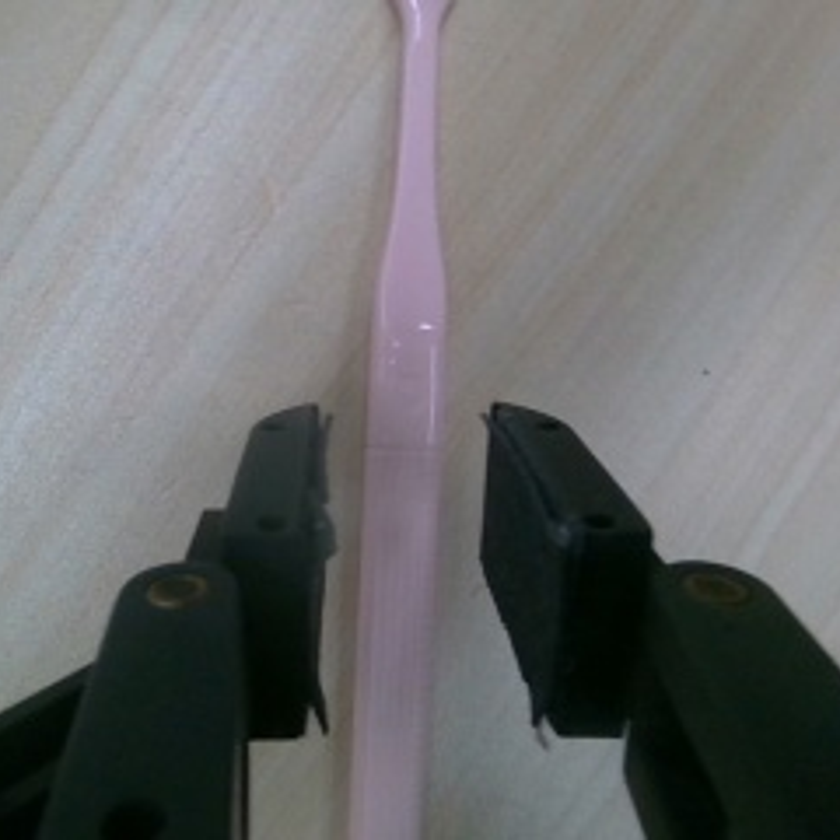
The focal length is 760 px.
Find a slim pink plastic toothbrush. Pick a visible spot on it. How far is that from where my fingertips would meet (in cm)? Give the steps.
Where the fingertips would meet: pixel (397, 470), depth: about 11.4 cm
Slim pink plastic toothbrush: pixel (407, 358), depth: about 13.0 cm
Forward = object depth - fingertip depth = 13.0 - 11.4 = 1.6 cm
Right of the fingertips: about 0.3 cm
Down from the fingertips: about -1.8 cm
Total distance = sqrt(forward^2 + right^2 + down^2) = sqrt(1.6^2 + 0.3^2 + (-1.8)^2) = 2.4 cm
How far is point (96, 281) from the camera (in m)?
0.124
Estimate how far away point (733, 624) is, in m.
0.066
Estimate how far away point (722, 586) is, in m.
0.071
